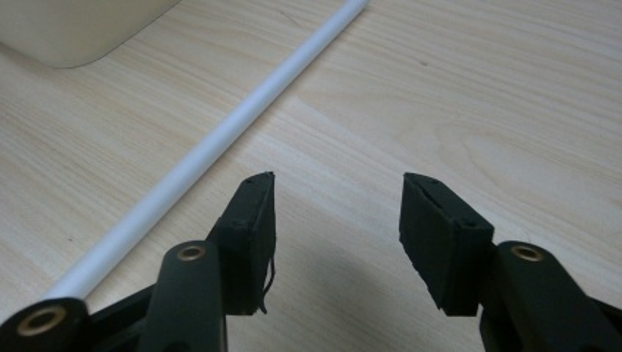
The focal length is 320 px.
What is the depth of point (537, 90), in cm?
17.4
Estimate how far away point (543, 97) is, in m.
0.171
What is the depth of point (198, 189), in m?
0.145
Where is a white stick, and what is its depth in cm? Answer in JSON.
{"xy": [97, 261], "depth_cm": 12.5}
